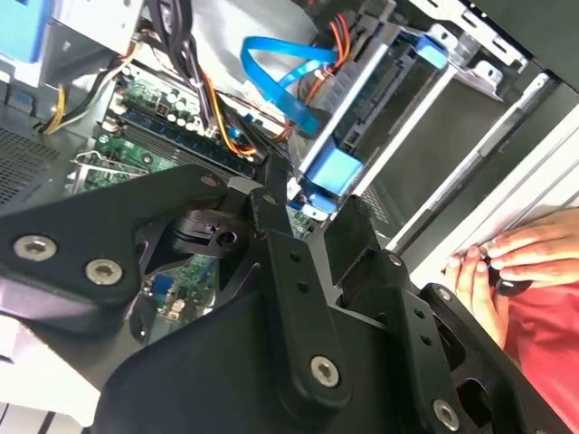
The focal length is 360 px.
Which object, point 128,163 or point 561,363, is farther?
point 561,363

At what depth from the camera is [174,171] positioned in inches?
4.24

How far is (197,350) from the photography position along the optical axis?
0.216 ft

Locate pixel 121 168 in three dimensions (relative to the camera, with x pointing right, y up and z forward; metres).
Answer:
(-0.169, 0.046, 0.362)

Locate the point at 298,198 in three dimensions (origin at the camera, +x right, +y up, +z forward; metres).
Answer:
(0.011, 0.017, 0.390)

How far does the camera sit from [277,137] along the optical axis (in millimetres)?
305

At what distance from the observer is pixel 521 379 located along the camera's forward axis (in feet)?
0.306

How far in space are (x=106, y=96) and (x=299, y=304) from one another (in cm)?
33.1

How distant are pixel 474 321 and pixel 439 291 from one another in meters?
0.014

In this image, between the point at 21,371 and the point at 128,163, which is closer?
the point at 21,371

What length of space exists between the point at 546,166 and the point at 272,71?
0.341m

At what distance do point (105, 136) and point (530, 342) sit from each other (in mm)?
744

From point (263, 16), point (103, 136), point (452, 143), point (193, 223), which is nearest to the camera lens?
point (193, 223)

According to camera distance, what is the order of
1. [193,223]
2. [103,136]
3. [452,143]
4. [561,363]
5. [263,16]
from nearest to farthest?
1. [193,223]
2. [452,143]
3. [263,16]
4. [103,136]
5. [561,363]

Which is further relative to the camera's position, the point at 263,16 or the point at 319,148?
the point at 263,16

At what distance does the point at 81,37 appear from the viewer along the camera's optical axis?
0.211 m

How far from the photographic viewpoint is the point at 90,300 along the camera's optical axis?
2.42 inches

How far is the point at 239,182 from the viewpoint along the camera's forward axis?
0.127m

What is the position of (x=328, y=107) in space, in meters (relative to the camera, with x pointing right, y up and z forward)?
(0.027, 0.071, 0.236)

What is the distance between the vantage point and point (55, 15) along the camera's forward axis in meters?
0.165

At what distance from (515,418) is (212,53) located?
1.108 ft

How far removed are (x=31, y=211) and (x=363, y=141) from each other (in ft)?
0.602

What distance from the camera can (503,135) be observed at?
20.6 cm
